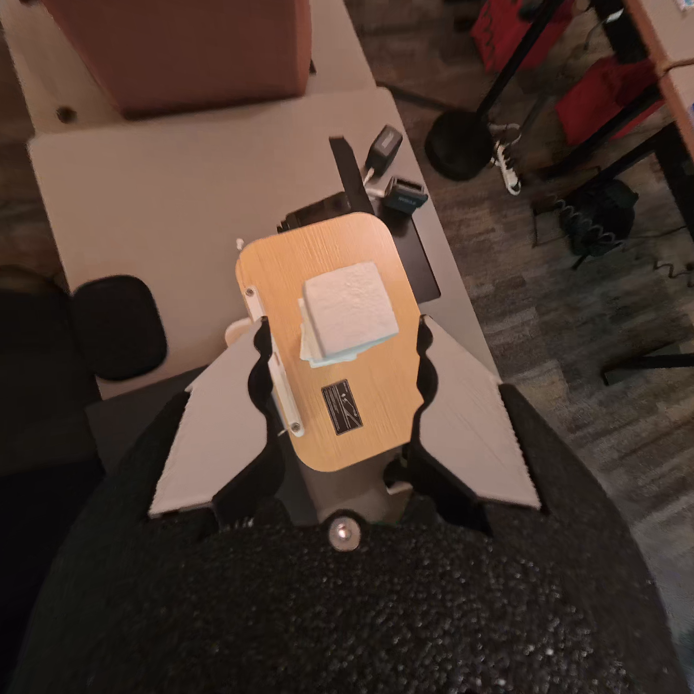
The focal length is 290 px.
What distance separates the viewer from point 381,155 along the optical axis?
611mm

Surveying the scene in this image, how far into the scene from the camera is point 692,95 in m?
0.993

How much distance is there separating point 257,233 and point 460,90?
6.257ft

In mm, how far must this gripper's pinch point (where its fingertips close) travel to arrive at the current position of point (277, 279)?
295

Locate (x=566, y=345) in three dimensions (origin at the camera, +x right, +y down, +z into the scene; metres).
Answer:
(1.218, -0.011, 1.618)

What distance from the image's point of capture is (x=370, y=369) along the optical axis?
418 millimetres

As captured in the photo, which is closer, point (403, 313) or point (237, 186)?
point (403, 313)

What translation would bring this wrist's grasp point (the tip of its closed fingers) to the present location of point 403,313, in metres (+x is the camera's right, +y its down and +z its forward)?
(0.085, -0.036, 0.280)

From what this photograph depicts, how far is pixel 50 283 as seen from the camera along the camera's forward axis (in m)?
1.204

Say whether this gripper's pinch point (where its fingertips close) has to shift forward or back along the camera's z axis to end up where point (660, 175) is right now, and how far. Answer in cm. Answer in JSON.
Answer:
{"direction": "forward", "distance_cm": 175.1}

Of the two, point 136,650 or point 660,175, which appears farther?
point 660,175

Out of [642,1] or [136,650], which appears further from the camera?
[642,1]

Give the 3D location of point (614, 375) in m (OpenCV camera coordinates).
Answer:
(1.474, 0.156, 1.605)

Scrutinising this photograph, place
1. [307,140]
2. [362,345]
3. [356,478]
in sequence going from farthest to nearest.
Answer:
[307,140]
[356,478]
[362,345]

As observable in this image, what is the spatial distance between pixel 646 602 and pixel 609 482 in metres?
2.124

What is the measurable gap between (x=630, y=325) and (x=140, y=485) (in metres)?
2.375

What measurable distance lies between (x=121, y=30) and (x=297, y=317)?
1.837 ft

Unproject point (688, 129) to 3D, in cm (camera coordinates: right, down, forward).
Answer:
(115.6, -73.4, 98.5)

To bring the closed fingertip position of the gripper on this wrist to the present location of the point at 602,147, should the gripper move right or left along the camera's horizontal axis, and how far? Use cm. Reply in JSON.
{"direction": "right", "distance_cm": 162.6}

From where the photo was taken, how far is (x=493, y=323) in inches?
61.44

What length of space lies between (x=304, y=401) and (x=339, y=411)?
0.050 metres

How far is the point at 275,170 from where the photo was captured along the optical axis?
0.626 meters

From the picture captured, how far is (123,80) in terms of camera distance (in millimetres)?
539

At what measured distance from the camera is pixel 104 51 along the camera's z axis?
49.3cm

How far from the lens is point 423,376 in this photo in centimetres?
10.8

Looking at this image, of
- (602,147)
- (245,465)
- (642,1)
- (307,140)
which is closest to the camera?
(245,465)

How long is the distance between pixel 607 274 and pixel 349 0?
86.25 inches
